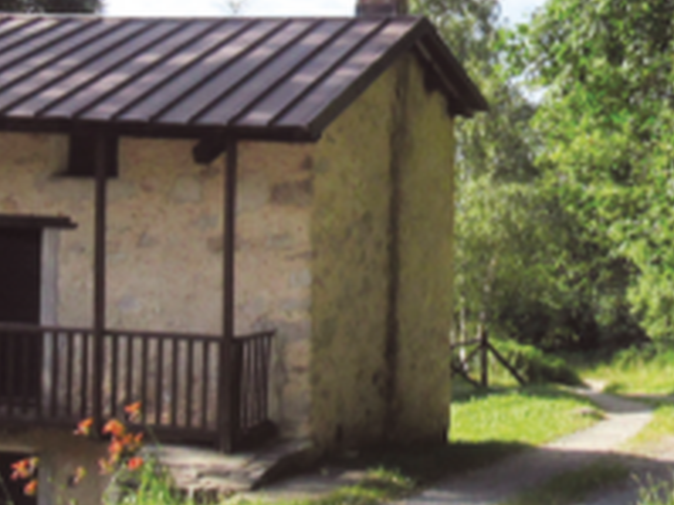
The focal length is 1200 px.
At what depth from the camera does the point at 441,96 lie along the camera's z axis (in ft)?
50.7

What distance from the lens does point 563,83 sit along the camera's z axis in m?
14.4

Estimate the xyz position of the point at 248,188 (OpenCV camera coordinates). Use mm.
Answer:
(-790, -623, 11869)

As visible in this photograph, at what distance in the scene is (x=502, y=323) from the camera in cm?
3253

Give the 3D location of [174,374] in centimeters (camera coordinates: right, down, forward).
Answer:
(-138, 107, 1128)

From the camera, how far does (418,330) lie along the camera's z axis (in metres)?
14.9

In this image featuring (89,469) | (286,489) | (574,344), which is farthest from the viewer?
(574,344)

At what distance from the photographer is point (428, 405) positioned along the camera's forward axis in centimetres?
1516

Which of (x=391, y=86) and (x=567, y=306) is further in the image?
(x=567, y=306)

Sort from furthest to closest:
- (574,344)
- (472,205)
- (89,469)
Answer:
1. (574,344)
2. (472,205)
3. (89,469)

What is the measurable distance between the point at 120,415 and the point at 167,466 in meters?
1.05

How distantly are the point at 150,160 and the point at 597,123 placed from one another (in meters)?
5.82

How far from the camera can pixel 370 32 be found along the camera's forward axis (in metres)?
13.3

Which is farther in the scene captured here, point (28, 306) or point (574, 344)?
point (574, 344)

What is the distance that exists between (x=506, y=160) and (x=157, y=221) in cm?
2096

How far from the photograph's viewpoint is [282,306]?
1181cm

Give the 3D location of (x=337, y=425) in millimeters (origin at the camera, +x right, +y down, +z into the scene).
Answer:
(45, 1762, 12637)

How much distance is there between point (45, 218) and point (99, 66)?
5.33 feet

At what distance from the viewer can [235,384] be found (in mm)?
11065

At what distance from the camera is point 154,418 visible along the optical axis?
11712mm

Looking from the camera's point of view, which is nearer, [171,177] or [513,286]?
[171,177]

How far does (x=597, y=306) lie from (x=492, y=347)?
7298 mm

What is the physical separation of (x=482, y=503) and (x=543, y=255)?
19.6m
